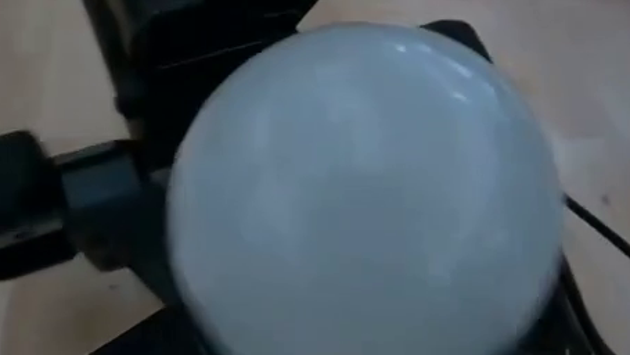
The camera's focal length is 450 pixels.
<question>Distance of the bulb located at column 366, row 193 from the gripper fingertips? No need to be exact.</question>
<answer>5 cm</answer>
